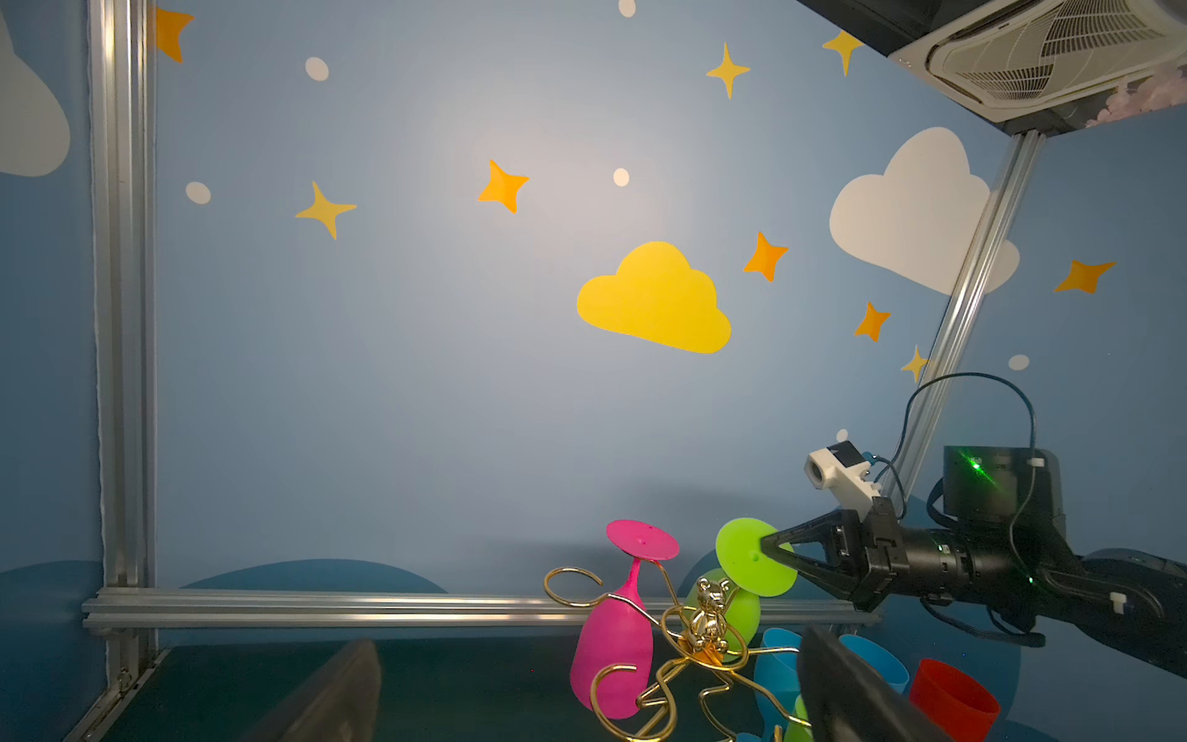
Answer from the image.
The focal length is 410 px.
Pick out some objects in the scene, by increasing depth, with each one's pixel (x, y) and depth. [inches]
gold metal cup rack: [701, 636], 11.7 in
pink plastic goblet: [614, 632], 15.7 in
red plastic cup: [928, 672], 22.8 in

